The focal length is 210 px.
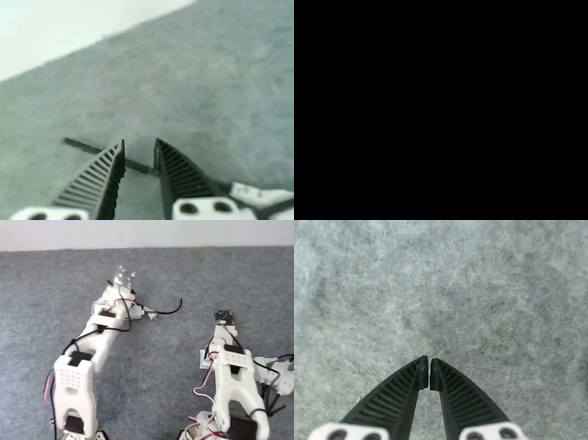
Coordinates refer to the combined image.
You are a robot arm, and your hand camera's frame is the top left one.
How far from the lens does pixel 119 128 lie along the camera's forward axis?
0.173 m

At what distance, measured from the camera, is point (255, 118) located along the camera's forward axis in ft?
0.515

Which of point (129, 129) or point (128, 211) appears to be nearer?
point (128, 211)

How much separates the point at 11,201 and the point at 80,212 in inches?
4.60

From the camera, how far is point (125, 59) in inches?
8.72

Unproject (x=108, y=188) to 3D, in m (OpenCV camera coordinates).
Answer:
(-0.016, 0.033, 0.089)

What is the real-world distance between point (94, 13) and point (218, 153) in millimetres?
195

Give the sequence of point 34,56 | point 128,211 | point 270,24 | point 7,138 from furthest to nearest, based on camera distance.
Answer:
1. point 34,56
2. point 270,24
3. point 7,138
4. point 128,211

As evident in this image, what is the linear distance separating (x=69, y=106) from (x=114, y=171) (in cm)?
11.8

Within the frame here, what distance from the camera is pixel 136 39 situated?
0.237m

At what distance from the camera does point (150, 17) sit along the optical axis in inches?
10.07

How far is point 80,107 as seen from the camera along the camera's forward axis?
0.194 metres

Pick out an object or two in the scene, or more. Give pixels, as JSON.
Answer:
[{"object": "short straight black cord", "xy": [85, 147]}]

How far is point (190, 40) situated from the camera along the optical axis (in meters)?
0.220

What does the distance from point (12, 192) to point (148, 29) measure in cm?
20.8

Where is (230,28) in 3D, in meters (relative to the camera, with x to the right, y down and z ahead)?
(0.088, -0.086, 0.219)

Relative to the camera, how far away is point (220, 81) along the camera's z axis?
18.2 centimetres

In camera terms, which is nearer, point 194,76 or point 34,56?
point 194,76
